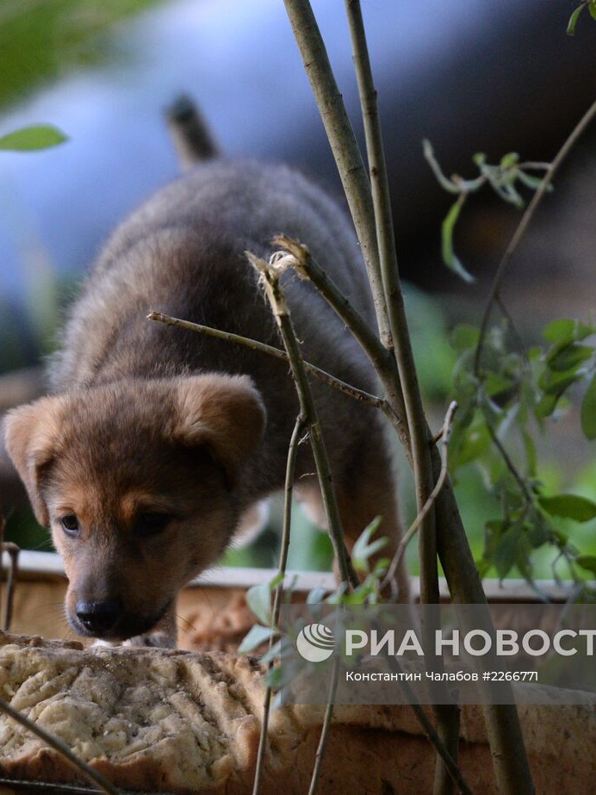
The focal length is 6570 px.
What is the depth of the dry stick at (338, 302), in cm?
302.3
